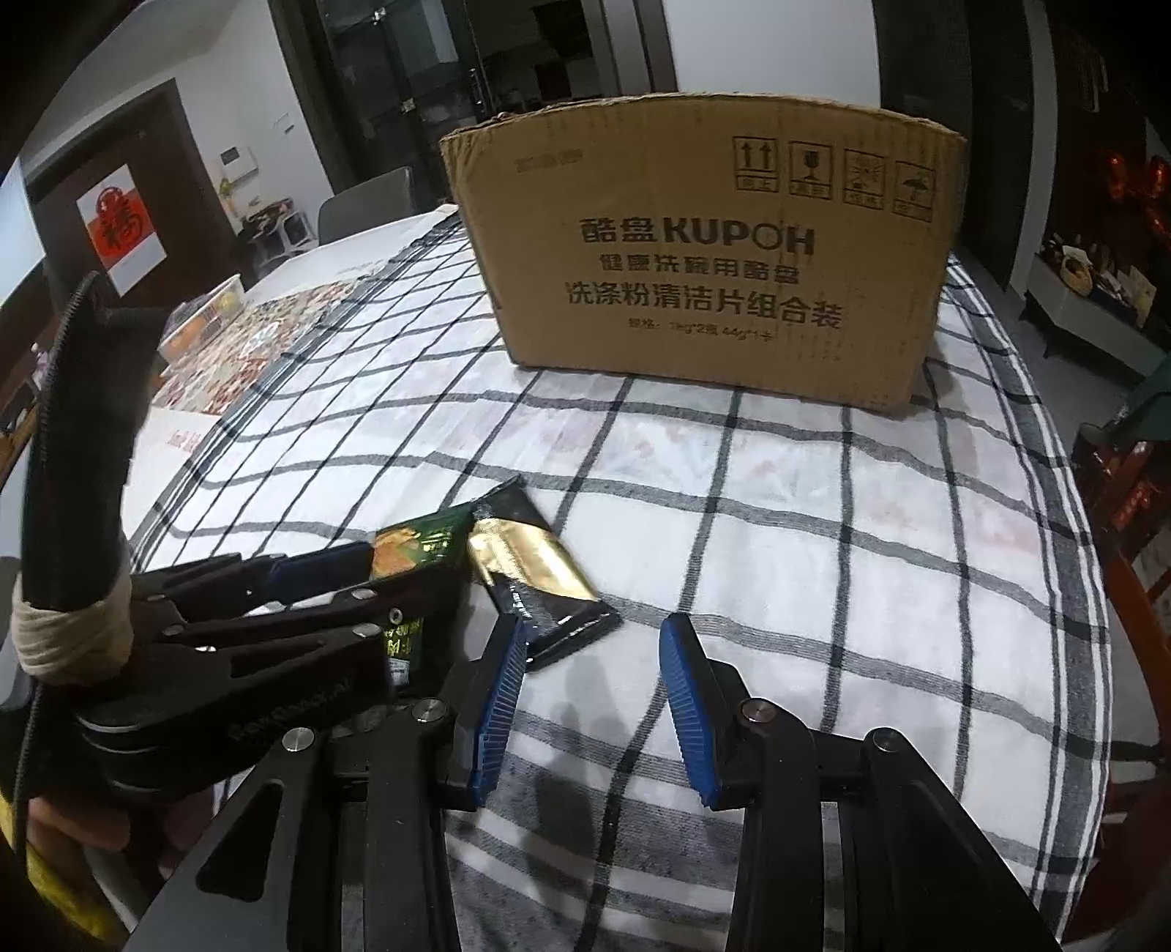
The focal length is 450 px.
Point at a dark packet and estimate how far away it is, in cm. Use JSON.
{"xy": [534, 580], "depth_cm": 17.0}
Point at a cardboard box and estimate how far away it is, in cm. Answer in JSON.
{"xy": [766, 242], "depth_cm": 15.4}
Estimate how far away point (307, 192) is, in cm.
145.9
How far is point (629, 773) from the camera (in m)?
0.130
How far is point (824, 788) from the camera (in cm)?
6.4
